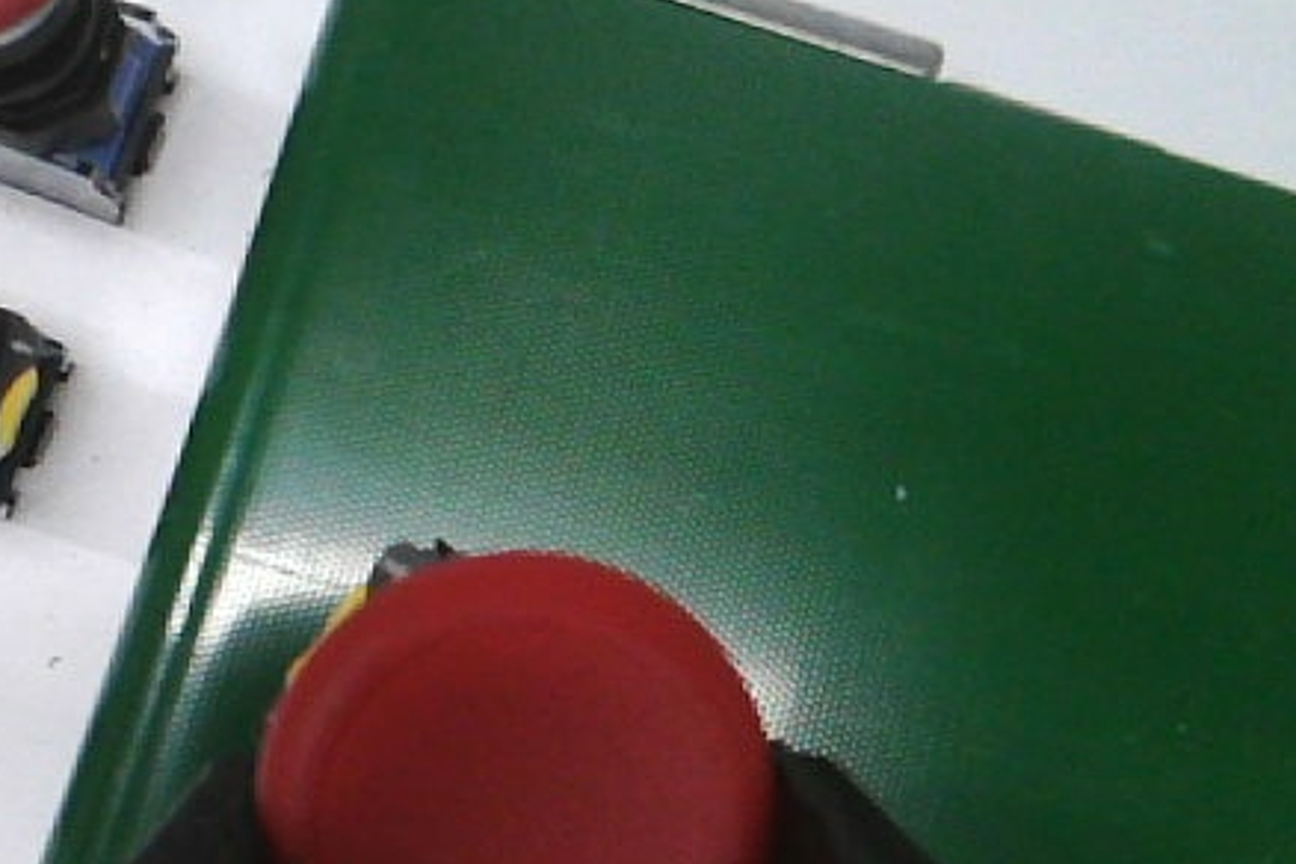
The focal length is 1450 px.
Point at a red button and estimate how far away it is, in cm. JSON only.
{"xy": [519, 764], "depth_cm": 10.8}
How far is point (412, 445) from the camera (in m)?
0.180
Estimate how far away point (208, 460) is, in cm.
18.0
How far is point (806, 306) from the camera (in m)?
0.186
